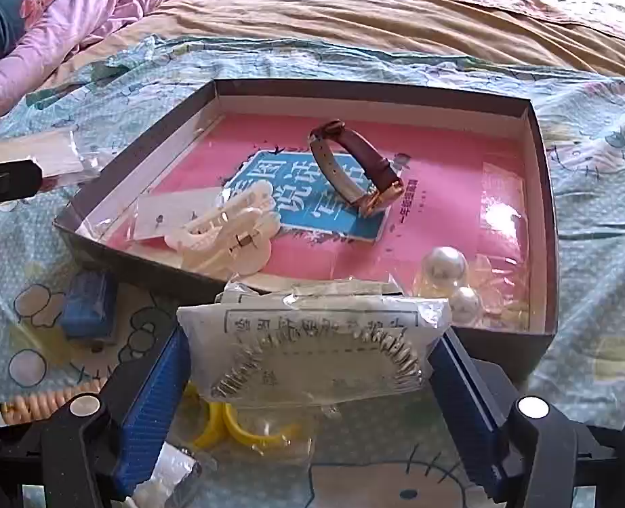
Between the surface at (436,500) and the blue box at pixel (89,306), the lens is nearest to the surface at (436,500).
As the crow flies, the surface at (436,500) to the blue box at pixel (89,306) is 20.4 centimeters.
Between the surface at (404,305) and the surface at (516,159), the distance is 25.1 centimeters.
The surface at (148,182) and the surface at (404,305) differ in depth, and the closer of them is the surface at (404,305).
Subtracting the depth of the surface at (21,439) from that of the surface at (562,1) gives 53.5 centimeters.
The actual distance between the surface at (562,1) and the surface at (148,182) is close to 81.9 centimeters.
Relative to the camera, the surface at (621,104) sits at a depth of 33.0 centimeters.
The distance from the camera to the surface at (516,159) is 29.3 centimeters.
